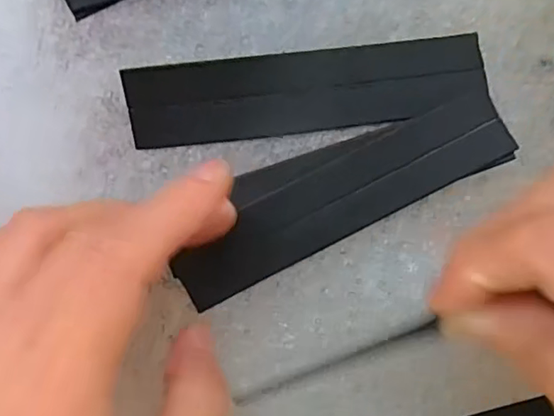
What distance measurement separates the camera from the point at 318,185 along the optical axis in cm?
20.0

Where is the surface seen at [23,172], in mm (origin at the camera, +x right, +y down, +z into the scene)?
(-85, -11, 197)

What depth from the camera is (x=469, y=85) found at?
0.674ft

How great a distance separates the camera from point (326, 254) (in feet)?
0.661

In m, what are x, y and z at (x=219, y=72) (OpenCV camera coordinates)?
(-0.018, -0.044, 0.195)

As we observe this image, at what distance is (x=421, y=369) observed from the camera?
20.3 cm

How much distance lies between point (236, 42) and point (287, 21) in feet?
0.063

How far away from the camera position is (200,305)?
0.196 meters

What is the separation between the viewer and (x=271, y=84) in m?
0.200

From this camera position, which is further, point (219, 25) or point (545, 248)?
point (219, 25)

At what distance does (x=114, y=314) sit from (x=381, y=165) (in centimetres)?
11.0

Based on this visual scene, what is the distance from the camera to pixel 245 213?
195 millimetres

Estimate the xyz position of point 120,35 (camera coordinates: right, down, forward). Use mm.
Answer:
(-52, -57, 201)

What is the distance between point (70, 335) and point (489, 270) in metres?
0.097

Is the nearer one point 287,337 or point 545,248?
point 545,248

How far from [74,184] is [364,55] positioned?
110 mm

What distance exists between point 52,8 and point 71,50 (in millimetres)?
14

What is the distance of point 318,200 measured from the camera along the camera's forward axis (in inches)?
7.84

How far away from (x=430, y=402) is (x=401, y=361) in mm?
19

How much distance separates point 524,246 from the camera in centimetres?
12.0

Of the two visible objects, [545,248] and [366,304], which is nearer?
[545,248]
